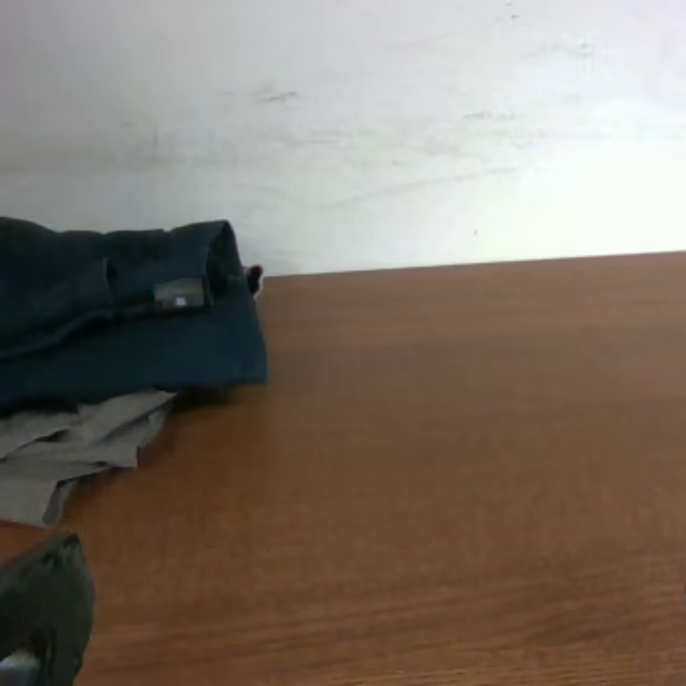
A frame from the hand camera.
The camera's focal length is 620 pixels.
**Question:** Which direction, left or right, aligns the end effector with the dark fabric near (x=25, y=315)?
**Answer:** Left

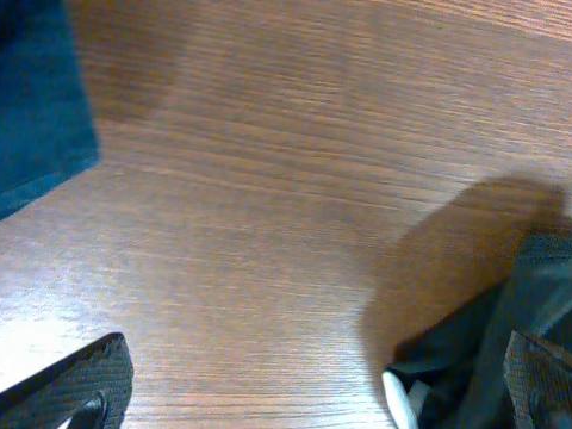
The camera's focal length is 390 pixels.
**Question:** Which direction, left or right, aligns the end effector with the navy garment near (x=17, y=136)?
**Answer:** Left

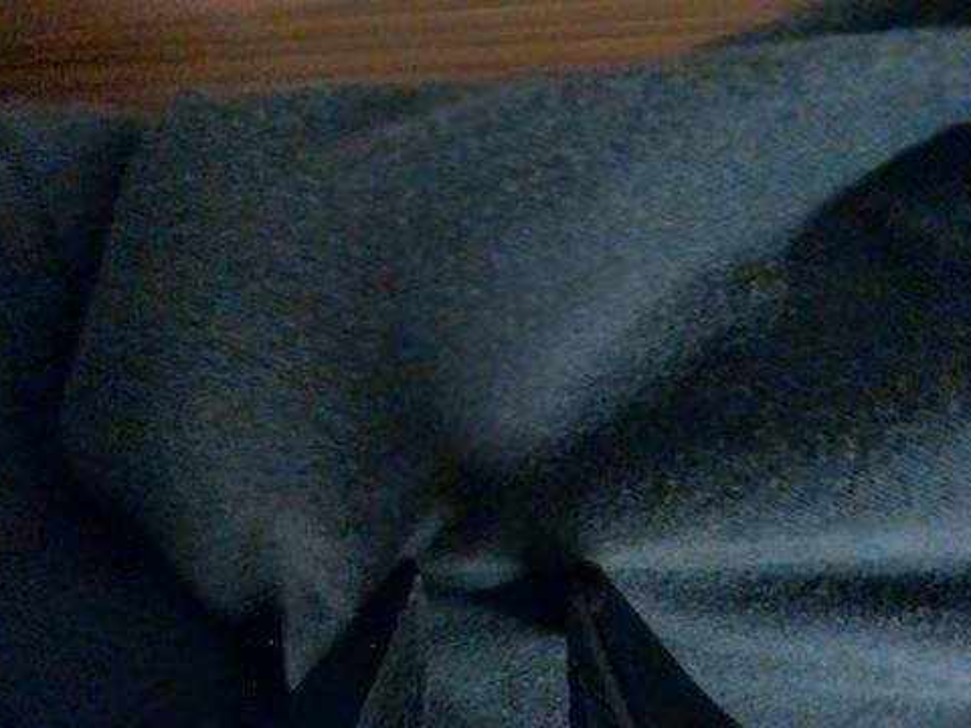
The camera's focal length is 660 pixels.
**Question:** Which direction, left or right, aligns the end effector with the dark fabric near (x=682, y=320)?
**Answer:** Right

